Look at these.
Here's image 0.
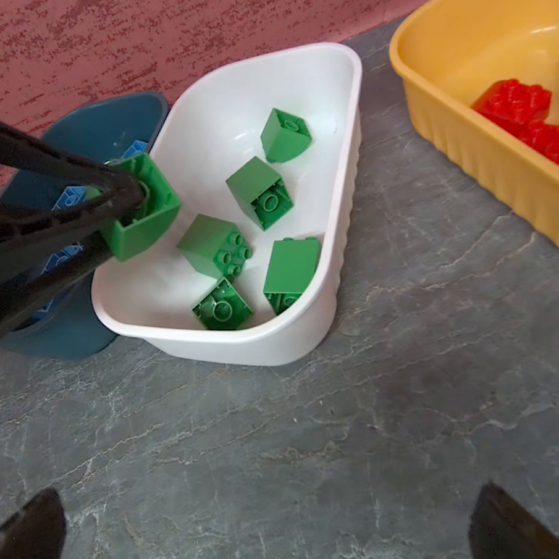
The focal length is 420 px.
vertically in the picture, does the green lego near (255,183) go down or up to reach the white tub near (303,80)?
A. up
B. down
A

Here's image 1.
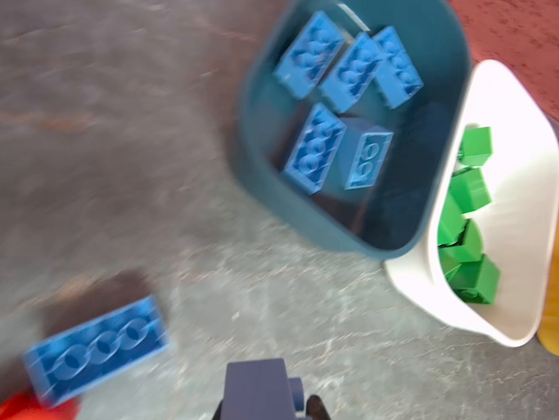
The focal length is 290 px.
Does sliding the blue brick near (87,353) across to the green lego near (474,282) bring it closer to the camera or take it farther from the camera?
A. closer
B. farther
B

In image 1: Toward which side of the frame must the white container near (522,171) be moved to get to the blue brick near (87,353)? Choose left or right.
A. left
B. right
A

